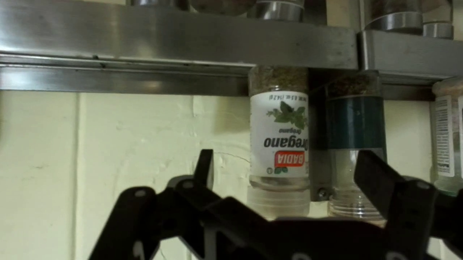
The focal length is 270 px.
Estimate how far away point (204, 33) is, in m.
0.136
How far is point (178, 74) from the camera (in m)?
0.212
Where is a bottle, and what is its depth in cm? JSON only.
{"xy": [279, 195], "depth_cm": 17.7}
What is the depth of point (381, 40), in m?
0.158
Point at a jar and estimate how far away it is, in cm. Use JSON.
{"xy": [354, 98], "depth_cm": 20.1}
